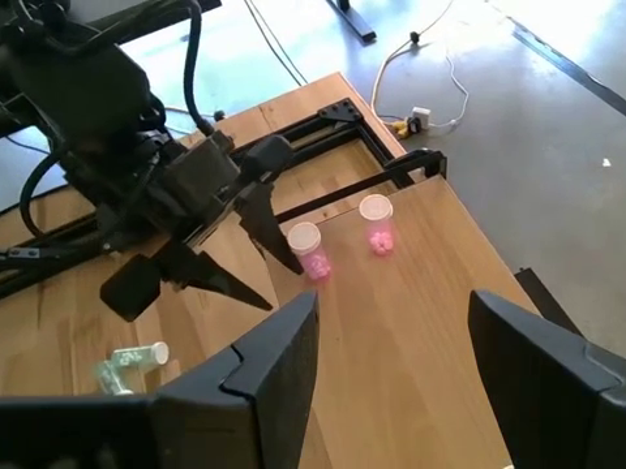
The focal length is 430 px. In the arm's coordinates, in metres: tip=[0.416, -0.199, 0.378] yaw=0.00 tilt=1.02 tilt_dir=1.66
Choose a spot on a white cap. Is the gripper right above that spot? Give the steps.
White cap: at (304, 233)
Going straight down, the gripper lands at: (424, 462)
Offset right in the image ≈ -0.082 m
Offset up in the image ≈ 0.158 m
Image right, in the arm's axes = (cos(yaw), sin(yaw)) = (cos(0.00), sin(0.00)) = (1.000, 0.000)
Image up, in the arm's axes = (-sin(yaw), cos(yaw)) = (0.000, 1.000)
Move = offset right × image right + offset up × image up = -0.082 × (1.000, 0.000) + 0.158 × (0.000, 1.000) = (-0.082, 0.158) m
Target = tip + move = (0.416, -0.199) + (-0.082, 0.158) = (0.334, -0.041) m
Distance to move = √((-0.082)² + 0.158²) = 0.178 m
Lined up (within 0.02 m)? 0.178 ≥ 0.02, so no
